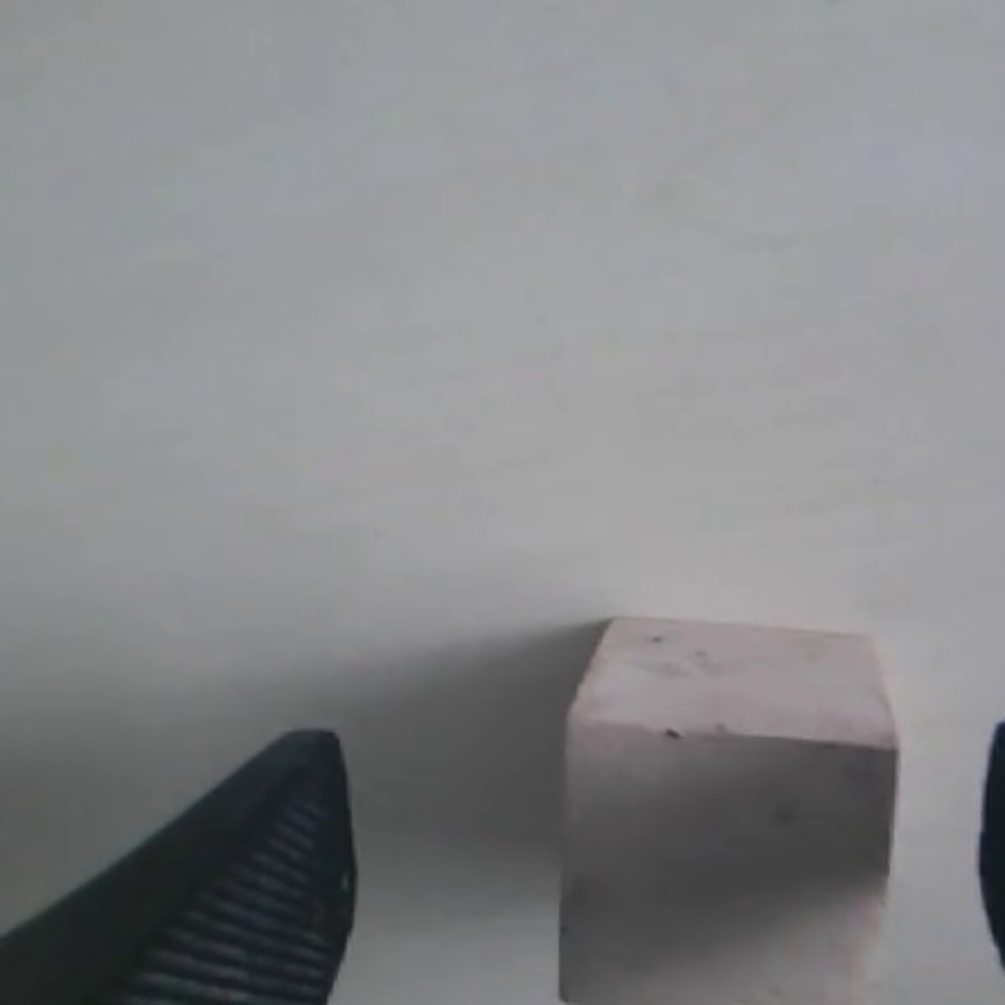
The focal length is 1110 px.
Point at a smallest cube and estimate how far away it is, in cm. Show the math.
Location: (726, 823)
Endpoints: (563, 812), (894, 837)
Apparent size = √((894 - 563)² + (837 - 812)²) = 332 px
True size ≈ 4.0 cm
Depth = focal length · true size / apparent size = 1110 · 4.0 / 332 = 13.4 cm
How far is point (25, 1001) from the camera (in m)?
0.07
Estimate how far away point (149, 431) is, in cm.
17.7
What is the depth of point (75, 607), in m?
0.18
